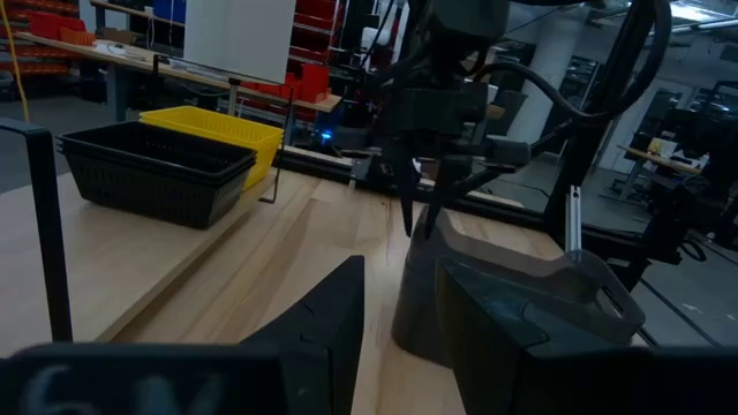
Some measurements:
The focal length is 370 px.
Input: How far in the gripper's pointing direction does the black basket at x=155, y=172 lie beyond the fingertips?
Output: 0.236 m ahead.
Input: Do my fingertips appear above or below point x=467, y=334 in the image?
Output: In the image, the fingertips are above point x=467, y=334.
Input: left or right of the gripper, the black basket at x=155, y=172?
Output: Pretty sure it's left.
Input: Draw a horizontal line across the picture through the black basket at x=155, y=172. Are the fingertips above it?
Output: No.
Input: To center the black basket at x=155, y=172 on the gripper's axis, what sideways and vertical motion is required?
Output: Move the gripper 0.211 m left and 0.028 m down.
